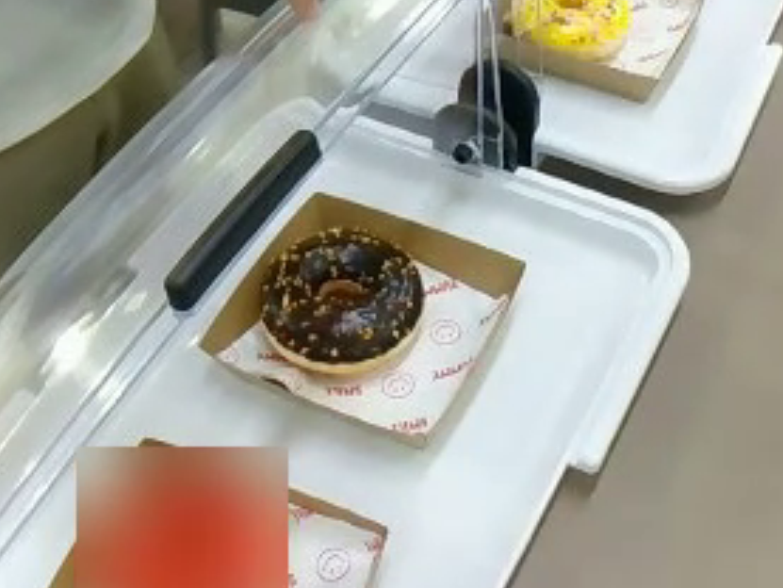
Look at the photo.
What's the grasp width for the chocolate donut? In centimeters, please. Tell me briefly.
Something like 9.3 cm.
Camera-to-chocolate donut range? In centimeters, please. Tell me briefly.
About 56.9 cm.
